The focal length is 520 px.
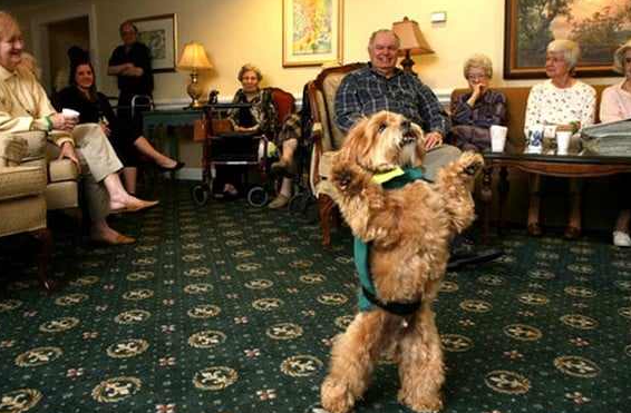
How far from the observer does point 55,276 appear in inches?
98.8

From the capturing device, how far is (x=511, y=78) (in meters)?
4.13

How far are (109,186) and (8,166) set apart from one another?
0.81m

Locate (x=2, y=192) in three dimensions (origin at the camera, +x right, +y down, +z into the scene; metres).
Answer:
(-1.29, -0.06, 2.14)

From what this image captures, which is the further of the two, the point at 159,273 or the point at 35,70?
the point at 35,70

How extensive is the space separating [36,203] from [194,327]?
0.98m

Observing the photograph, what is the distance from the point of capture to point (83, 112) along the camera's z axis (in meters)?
3.74

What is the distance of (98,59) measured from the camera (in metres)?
6.98

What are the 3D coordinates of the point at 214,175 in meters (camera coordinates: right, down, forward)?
(-0.94, -0.29, 4.82)

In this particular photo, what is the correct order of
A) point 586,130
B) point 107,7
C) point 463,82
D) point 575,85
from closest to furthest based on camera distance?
1. point 586,130
2. point 575,85
3. point 463,82
4. point 107,7

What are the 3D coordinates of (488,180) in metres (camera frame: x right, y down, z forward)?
(0.98, -0.15, 2.92)

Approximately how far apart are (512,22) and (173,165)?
2.92 meters

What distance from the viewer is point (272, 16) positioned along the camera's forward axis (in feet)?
17.6

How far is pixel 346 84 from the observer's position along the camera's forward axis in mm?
3192

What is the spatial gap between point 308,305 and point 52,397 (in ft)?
3.19

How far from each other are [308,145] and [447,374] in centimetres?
285

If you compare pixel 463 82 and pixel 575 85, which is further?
pixel 463 82

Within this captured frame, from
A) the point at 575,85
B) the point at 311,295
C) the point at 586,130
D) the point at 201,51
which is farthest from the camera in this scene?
the point at 201,51

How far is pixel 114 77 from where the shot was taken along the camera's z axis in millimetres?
6858

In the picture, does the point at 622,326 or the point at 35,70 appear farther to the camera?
the point at 35,70

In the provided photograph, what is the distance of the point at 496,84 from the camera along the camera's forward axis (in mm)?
4222

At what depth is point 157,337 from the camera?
5.95 ft

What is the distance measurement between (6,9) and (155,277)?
296 inches
